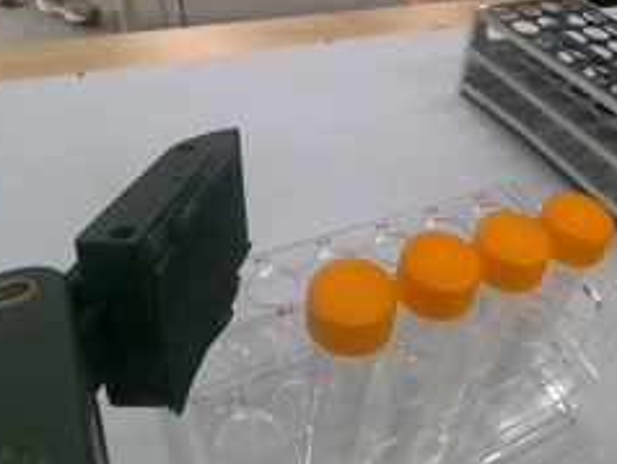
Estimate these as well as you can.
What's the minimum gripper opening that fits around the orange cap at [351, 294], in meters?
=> I'd say 0.019 m.
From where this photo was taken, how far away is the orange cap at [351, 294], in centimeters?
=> Around 12.6 cm.
